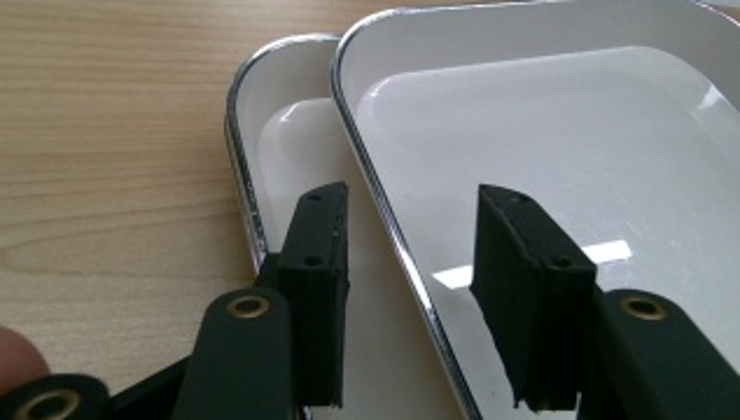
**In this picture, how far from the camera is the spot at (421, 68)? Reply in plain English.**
Its depth is about 6.7 inches.

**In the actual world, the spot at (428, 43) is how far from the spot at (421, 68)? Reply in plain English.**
Roughly 0.4 inches.

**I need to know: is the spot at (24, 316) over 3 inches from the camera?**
yes

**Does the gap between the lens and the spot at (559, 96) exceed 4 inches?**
yes

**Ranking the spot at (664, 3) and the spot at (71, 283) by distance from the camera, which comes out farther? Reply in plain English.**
The spot at (664, 3), I'd say.

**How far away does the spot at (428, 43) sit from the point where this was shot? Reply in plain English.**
I'd estimate 6.4 inches.

